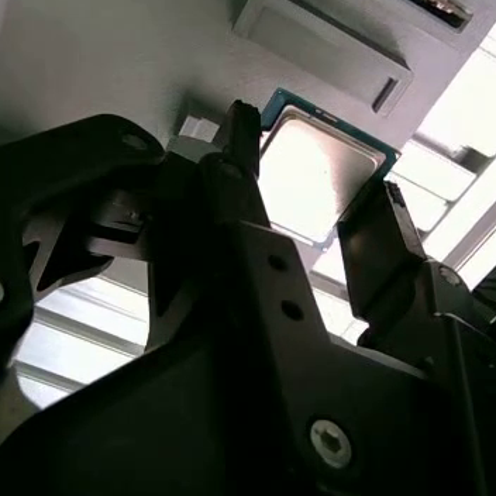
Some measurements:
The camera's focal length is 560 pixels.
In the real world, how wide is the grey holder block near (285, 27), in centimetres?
1.6
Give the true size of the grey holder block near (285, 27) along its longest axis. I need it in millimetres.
56
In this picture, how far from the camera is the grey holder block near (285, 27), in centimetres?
17.1
